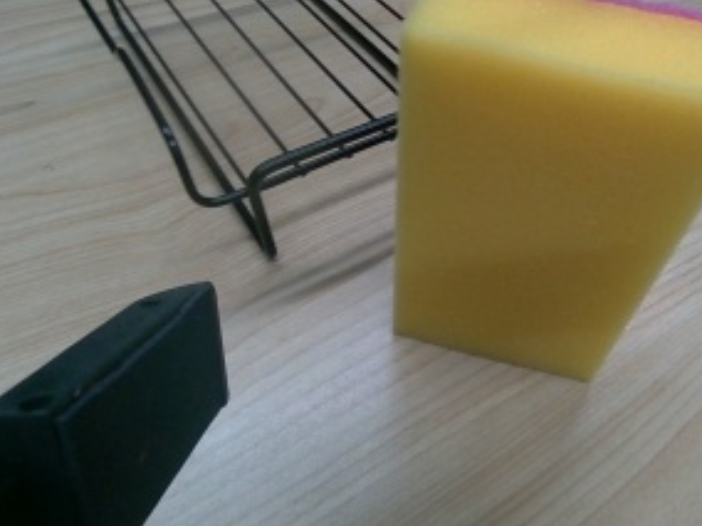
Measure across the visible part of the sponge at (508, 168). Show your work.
True size ≈ 6.7 cm
Edge pixels: (398, 147), (701, 207)
Size in the image = √((701 - 398)² + (207 - 147)²) = 309 px
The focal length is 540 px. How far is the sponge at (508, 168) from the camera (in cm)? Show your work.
Distance from the camera = focal length · true size / size in the image = 540 · 6.7 / 309 = 11.7 cm
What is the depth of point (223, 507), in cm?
15.0
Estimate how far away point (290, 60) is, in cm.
28.0
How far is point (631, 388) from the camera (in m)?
0.180
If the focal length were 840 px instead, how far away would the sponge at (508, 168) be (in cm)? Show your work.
Distance from the camera = focal length · true size / size in the image = 840 · 6.7 / 309 = 18.2 cm
